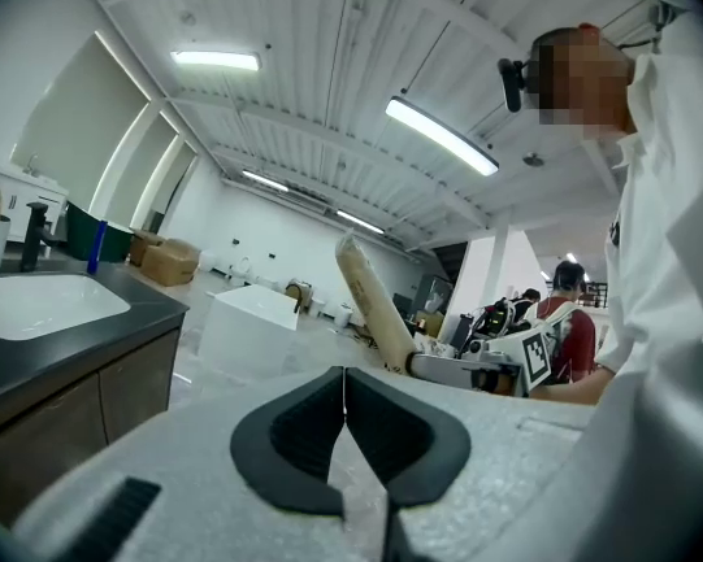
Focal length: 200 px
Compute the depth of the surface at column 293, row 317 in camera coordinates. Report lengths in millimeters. 1945
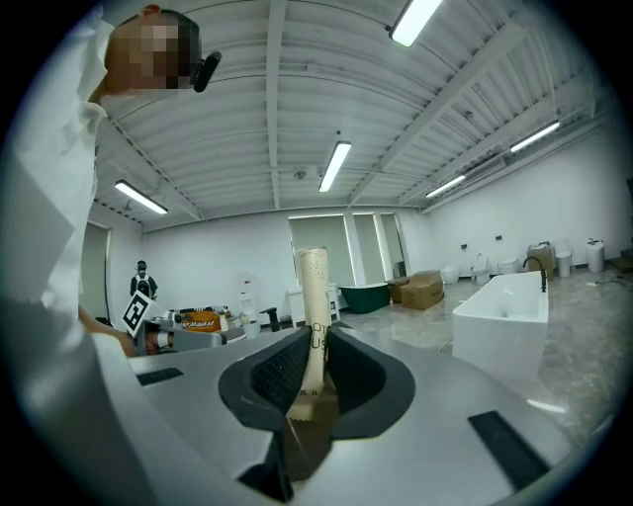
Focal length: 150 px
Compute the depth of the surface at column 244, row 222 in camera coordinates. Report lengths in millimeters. 3410
